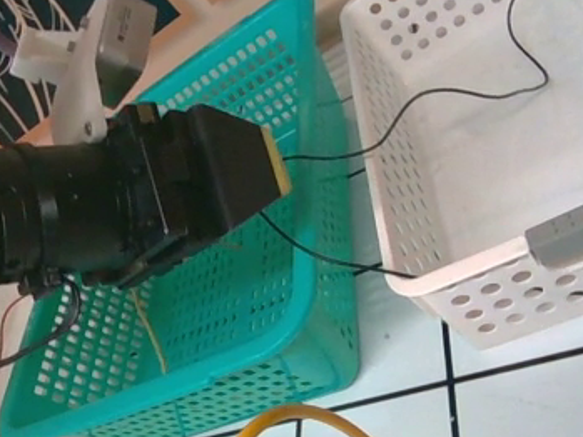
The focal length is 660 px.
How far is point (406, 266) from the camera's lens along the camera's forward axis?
1.130ft

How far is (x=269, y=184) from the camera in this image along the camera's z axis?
0.990 feet

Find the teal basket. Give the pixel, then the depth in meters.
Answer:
(253, 314), 0.498 meters

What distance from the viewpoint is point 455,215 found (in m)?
0.44

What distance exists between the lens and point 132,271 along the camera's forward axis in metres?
0.29

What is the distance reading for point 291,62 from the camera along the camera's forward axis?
22.71 inches

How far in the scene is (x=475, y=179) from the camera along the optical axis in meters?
0.45

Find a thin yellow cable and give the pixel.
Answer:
(154, 342)

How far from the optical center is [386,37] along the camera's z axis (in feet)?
1.76

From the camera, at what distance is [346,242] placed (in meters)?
0.46

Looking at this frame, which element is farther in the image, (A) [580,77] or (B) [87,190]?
(A) [580,77]

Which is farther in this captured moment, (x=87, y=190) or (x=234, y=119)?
(x=234, y=119)

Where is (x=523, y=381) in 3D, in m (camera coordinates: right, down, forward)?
(0.117, 0.083, 0.346)

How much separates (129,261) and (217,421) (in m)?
0.19

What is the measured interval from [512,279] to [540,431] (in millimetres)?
76

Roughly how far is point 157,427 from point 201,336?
0.337ft

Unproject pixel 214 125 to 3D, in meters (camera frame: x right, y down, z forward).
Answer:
(-0.034, -0.039, 0.286)

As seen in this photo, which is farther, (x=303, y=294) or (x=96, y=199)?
(x=303, y=294)

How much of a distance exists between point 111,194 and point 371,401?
21.1 cm
